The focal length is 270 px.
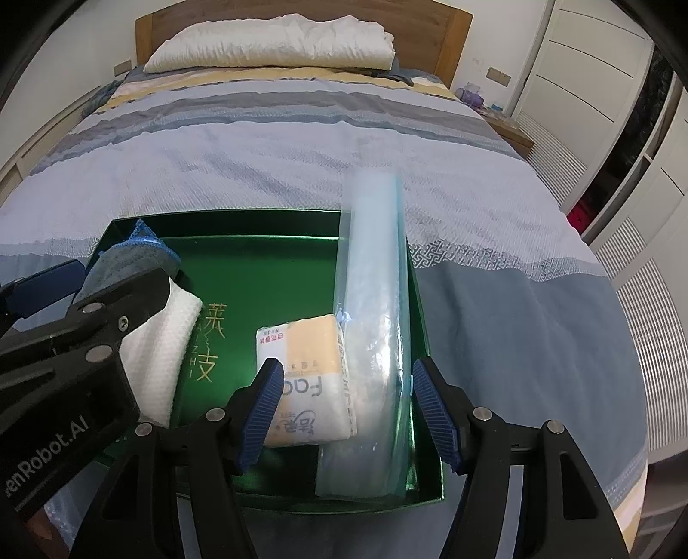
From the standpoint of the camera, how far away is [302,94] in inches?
18.63

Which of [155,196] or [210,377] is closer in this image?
[210,377]

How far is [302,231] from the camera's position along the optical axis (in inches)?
8.99

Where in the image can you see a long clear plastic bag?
[371,301]

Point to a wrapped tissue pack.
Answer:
[311,379]

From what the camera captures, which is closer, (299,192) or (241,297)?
(241,297)

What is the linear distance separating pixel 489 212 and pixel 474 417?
11.95 inches

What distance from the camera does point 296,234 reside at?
23.0cm

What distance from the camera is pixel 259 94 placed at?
1.530 ft

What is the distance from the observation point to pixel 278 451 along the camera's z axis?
0.455 feet

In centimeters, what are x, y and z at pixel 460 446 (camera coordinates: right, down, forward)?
(3.5, 4.6, 6.2)

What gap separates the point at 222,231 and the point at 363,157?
0.211 metres

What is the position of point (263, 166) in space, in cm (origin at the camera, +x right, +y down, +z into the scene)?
(-9.3, -14.8, 28.5)

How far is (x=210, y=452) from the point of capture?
54 millimetres

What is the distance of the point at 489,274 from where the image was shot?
0.762 ft

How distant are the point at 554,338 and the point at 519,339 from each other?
5.5cm

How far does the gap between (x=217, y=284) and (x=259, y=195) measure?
110mm

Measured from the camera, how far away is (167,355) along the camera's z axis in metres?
0.152

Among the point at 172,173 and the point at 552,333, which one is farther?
the point at 172,173
